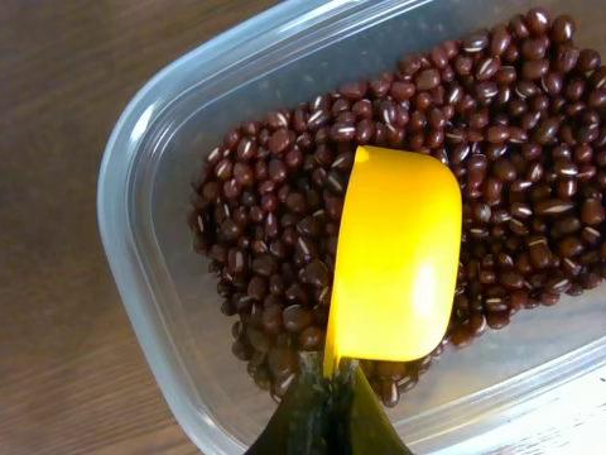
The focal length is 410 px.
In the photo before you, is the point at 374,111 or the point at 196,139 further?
the point at 196,139

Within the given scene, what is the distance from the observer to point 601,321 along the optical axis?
16.0cm

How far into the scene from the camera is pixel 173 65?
0.555 ft

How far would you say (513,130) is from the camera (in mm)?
124

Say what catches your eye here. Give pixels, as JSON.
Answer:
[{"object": "yellow scoop", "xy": [395, 253]}, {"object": "clear tub", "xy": [143, 132]}]

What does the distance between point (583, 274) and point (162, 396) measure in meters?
0.167

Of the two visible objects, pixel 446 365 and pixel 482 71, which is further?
pixel 446 365

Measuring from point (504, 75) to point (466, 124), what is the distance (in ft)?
0.061

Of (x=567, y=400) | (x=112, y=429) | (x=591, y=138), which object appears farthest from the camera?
(x=112, y=429)

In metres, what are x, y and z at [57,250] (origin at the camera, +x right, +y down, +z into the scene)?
(-0.106, 0.010, 0.185)

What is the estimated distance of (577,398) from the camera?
160mm

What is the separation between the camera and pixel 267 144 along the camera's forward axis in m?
0.129

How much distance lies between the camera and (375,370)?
0.117 metres

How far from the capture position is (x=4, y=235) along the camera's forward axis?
0.617ft

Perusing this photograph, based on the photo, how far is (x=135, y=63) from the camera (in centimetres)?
18.4

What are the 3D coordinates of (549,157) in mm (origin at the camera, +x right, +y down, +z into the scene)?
(78, -22, 123)

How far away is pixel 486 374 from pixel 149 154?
0.167 metres

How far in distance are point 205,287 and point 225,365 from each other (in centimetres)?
3.4
